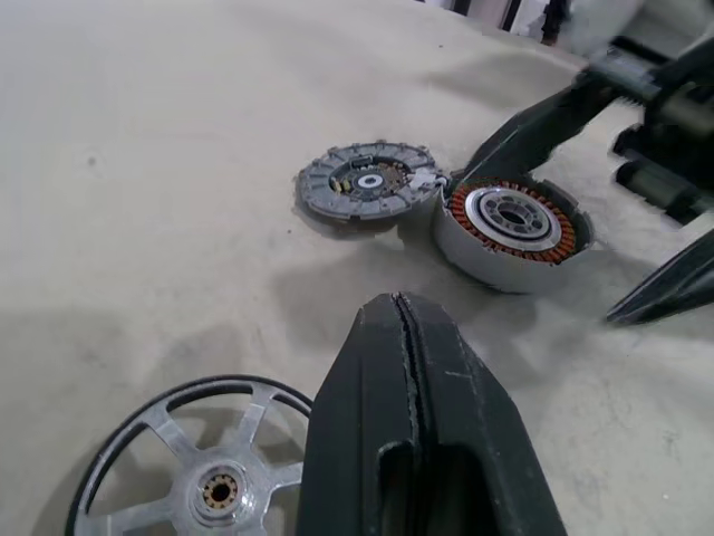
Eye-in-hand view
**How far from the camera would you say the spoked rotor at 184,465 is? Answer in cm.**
13.1

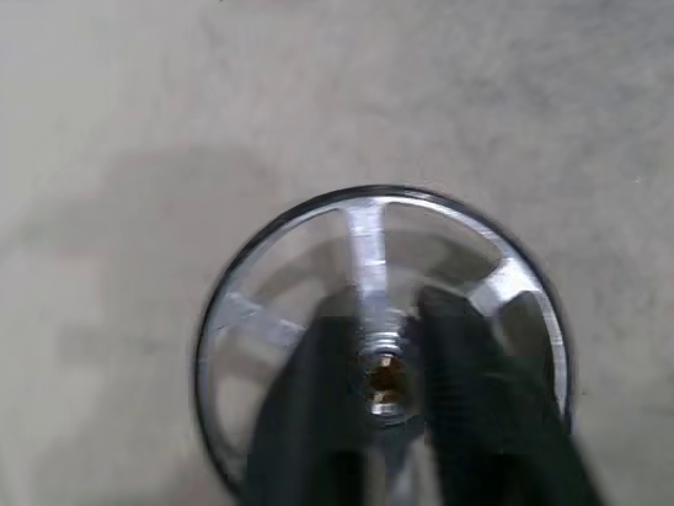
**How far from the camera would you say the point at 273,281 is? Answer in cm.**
12.9

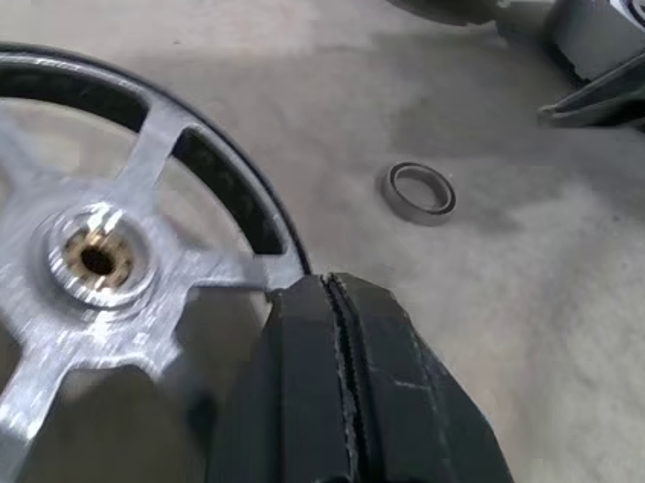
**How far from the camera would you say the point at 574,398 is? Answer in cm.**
13.5

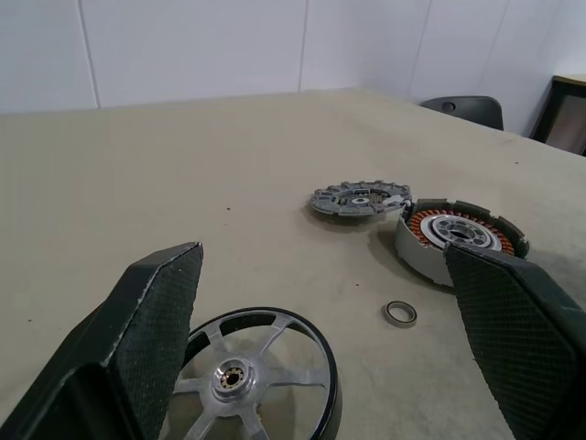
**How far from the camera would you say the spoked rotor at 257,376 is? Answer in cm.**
13.3

